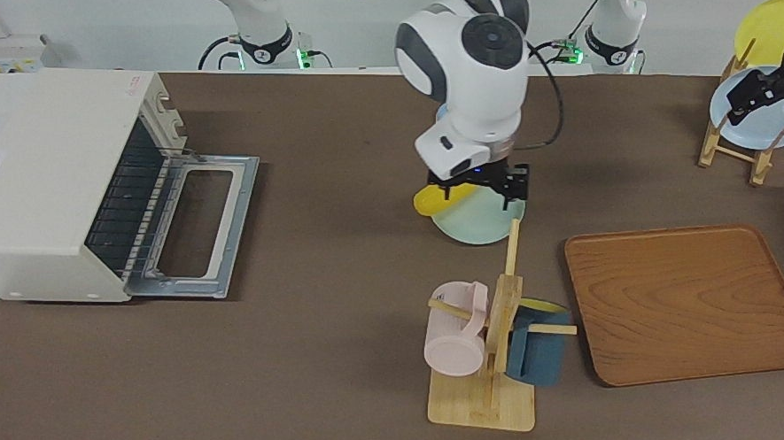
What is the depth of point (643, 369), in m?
0.859
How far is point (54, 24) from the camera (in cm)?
181.8
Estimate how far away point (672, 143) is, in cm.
113.5
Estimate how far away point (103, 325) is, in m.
0.894
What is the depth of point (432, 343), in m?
0.688
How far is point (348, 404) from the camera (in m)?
0.828
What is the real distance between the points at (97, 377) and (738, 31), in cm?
134.6
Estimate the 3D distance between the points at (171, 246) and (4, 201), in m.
0.254
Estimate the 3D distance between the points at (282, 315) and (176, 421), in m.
0.210
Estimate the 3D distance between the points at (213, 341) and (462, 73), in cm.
62.7
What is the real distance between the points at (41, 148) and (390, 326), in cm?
61.1
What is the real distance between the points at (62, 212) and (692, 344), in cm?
98.0
